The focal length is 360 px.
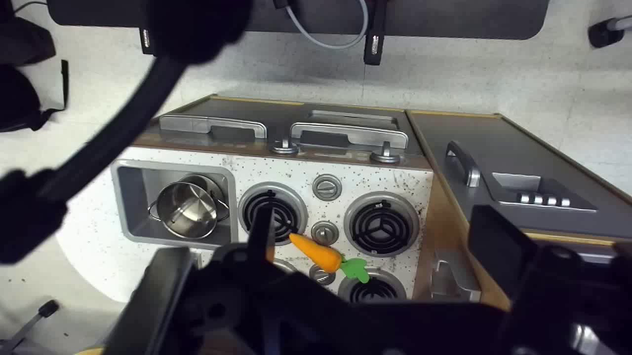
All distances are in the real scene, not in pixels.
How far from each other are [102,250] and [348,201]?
1.876 feet

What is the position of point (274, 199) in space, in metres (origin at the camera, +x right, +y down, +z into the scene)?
(-0.075, 0.040, 0.662)

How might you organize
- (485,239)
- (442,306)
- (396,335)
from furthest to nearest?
(485,239) → (442,306) → (396,335)

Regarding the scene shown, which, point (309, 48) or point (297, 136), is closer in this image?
point (297, 136)

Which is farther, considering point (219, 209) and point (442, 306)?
point (219, 209)

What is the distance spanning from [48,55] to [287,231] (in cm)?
116.4

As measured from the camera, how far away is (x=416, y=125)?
916 mm

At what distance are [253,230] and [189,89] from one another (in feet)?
3.982

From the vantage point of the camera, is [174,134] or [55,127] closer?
[174,134]

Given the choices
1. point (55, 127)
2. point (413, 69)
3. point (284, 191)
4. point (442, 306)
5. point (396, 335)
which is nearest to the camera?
point (396, 335)

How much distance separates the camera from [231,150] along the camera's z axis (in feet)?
2.199

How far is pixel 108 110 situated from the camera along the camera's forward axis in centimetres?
131.2

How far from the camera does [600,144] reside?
1116 mm

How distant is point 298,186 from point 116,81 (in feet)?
3.187

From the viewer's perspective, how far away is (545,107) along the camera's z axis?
109.6 centimetres

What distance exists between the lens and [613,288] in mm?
109

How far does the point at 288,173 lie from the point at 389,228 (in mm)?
205

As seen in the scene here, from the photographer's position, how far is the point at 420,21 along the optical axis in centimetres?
42.2

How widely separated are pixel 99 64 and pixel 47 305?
124.5 centimetres

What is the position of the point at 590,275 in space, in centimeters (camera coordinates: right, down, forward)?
(8.5, 3.0, 11.2)

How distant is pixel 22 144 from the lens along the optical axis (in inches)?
55.96

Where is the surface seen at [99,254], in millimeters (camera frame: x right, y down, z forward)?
(-486, 173, 818)

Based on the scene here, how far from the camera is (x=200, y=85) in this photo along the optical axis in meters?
1.222
